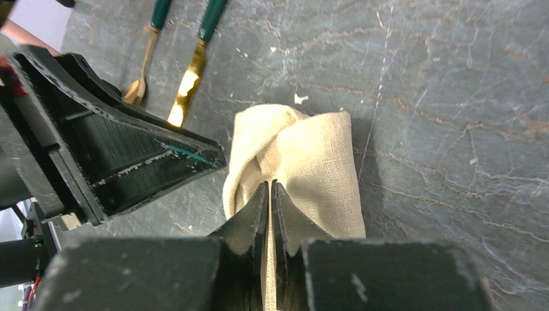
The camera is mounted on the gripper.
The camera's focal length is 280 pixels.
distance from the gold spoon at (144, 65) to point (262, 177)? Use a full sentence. distance from the gold spoon at (144, 65) to point (262, 177) is roughly 0.222 m
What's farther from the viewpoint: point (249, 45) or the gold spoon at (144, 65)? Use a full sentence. Ranking point (249, 45) and the gold spoon at (144, 65) by depth, the farther comes out as the gold spoon at (144, 65).
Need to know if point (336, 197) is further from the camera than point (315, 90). No.
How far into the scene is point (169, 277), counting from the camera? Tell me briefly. Point (169, 277) lies at roughly 0.032 m from the camera.
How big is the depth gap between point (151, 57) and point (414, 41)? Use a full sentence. With point (414, 41) set to zero depth, point (151, 57) sits at 0.154 m.
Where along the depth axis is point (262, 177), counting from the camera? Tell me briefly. Point (262, 177) is at a depth of 0.166 m.
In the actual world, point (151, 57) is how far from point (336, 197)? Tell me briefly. Between point (151, 57) and point (336, 197), the distance is 0.259 m.
